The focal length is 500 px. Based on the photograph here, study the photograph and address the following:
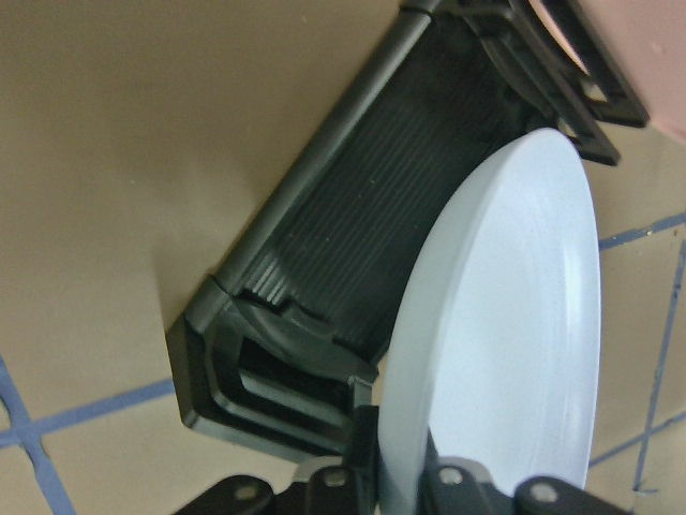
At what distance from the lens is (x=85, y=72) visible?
236 millimetres

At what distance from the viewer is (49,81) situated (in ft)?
0.758

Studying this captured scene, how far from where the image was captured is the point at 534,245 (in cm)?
20.7

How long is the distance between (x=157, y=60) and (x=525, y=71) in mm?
189

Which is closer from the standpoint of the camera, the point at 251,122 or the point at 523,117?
the point at 251,122

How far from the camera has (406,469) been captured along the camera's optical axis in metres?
0.118

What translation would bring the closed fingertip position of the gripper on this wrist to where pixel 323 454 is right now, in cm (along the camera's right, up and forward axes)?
(-2.4, -4.6, 10.3)

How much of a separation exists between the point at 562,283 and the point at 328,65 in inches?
6.72

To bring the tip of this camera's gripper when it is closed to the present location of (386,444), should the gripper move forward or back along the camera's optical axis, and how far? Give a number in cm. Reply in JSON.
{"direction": "back", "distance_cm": 3.8}

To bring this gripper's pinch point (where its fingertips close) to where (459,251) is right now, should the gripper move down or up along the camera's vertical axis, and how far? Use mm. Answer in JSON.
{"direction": "up", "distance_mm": 59}

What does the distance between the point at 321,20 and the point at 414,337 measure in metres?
0.212

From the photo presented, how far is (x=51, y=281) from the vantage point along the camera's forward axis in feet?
0.852

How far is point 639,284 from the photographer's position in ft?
1.406

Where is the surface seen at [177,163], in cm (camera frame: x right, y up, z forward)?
(-9.0, 5.1, 26.6)

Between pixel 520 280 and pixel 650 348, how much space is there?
34.8cm

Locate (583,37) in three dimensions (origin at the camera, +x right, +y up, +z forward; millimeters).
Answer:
(115, 108, 240)

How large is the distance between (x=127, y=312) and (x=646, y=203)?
1.274ft

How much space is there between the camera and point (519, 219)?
0.194 m

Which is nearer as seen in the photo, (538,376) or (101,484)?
(538,376)

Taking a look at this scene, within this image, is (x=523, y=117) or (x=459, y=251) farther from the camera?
(x=523, y=117)

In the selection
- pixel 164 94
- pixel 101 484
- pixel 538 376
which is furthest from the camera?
pixel 101 484

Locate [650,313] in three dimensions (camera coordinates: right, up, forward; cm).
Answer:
(27.6, -4.9, 45.0)

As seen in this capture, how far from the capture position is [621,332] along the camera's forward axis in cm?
44.2

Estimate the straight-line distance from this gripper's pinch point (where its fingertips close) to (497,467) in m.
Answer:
0.083

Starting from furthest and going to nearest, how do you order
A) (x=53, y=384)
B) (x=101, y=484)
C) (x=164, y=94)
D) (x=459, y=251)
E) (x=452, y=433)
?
1. (x=101, y=484)
2. (x=53, y=384)
3. (x=164, y=94)
4. (x=452, y=433)
5. (x=459, y=251)

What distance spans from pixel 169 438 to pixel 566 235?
259 millimetres

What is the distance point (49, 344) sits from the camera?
0.879ft
